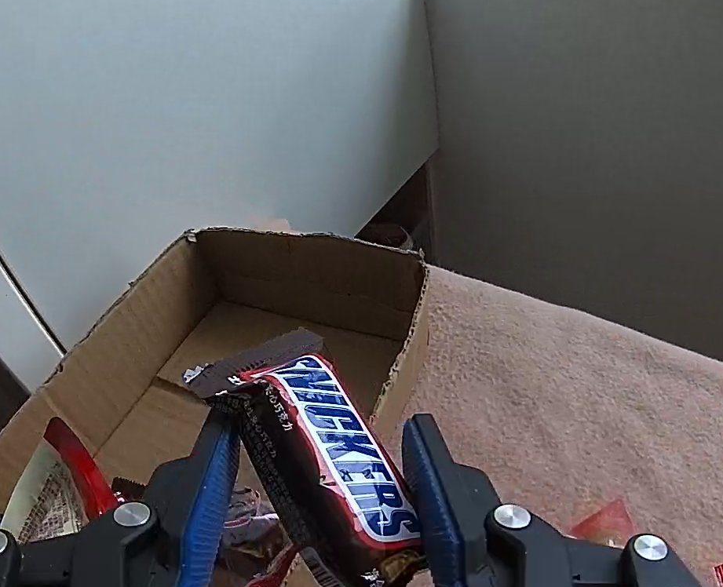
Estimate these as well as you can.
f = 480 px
[INFO] camera range to the point at (399, 112): 61.7 centimeters
[INFO] lens-to-box at (234, 307) distance: 32.8 centimeters
[INFO] the point at (556, 14) distance to camera: 51.7 centimeters
[INFO] distance from camera to the point at (420, 346): 24.5 centimeters
